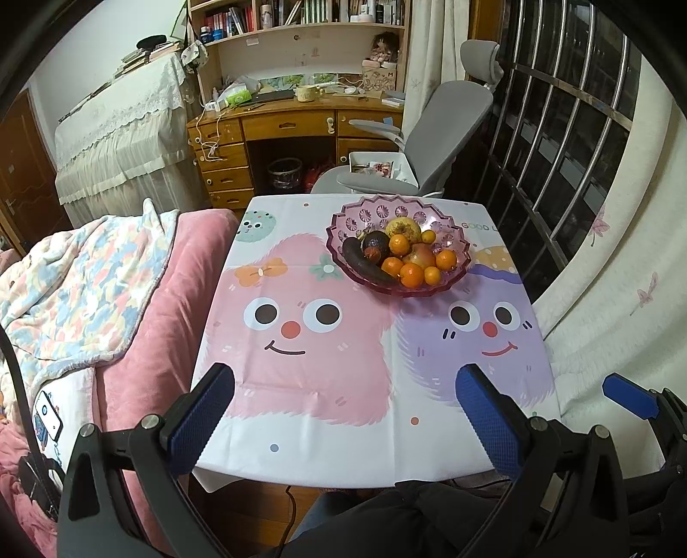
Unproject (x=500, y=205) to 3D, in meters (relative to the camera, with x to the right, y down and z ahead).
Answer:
(0.551, -0.300, 0.768)

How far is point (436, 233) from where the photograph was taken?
1.767 feet

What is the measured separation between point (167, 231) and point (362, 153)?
86.8 cm

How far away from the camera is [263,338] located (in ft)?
1.446

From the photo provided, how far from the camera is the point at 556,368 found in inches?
14.78

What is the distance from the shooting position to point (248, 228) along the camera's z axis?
0.605 metres

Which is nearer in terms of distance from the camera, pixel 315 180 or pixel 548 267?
pixel 548 267

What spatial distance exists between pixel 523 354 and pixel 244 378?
0.508 metres

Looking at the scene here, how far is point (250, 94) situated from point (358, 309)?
1588 mm

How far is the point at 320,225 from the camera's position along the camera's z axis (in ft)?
1.994

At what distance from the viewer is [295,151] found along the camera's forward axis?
5.335 ft

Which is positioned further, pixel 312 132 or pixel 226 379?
pixel 312 132

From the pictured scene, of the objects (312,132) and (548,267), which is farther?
(312,132)

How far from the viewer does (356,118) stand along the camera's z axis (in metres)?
1.092

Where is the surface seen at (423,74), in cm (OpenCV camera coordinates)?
(32.7, -87.2, 76.0)

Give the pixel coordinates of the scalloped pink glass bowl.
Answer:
(459, 247)

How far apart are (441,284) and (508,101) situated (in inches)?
29.97

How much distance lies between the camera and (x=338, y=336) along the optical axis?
44.3cm
